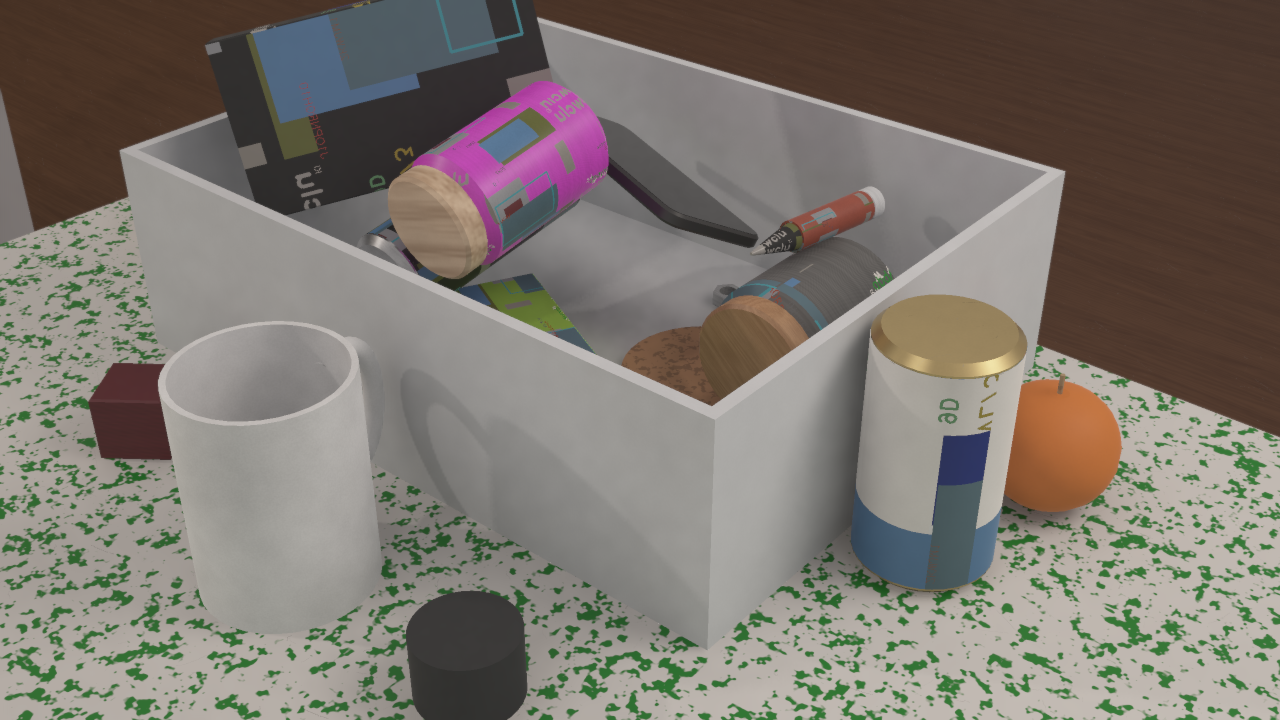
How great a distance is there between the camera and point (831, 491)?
2.251ft

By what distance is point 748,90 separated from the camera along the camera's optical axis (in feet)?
2.89

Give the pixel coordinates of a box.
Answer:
(367, 90)

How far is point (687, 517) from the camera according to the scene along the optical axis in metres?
0.61

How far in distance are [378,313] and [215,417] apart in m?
0.09

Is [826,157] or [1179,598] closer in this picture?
[1179,598]

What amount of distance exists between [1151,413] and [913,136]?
7.74 inches

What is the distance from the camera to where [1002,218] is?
2.402 feet

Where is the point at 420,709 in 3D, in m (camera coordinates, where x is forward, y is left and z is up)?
(0.607, 0.089, -0.142)

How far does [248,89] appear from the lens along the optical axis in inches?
30.82

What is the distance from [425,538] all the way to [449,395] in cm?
7.2

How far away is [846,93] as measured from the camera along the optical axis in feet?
9.27

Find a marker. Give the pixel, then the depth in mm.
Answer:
[824, 222], 788 mm

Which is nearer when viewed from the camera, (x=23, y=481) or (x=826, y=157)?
(x=23, y=481)

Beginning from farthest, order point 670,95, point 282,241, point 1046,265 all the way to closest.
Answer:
1. point 670,95
2. point 1046,265
3. point 282,241

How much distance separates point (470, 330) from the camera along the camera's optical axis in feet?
2.16

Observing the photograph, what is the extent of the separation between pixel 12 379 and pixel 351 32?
272 millimetres

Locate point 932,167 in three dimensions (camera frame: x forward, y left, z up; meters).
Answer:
(0.820, -0.161, 0.106)

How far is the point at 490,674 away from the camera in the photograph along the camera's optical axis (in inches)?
23.21
